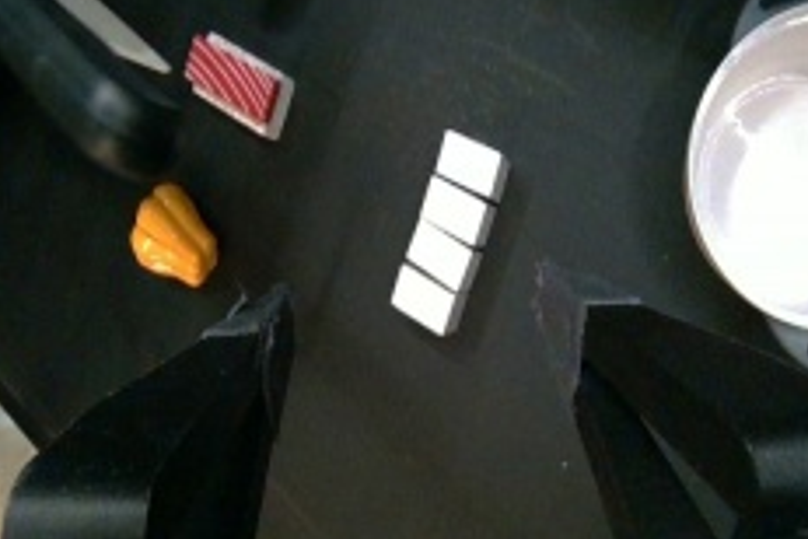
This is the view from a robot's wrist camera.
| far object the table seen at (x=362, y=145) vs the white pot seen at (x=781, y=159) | table |
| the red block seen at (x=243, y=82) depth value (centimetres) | 45.6 |
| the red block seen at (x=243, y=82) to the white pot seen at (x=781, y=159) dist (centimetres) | 38.4 |
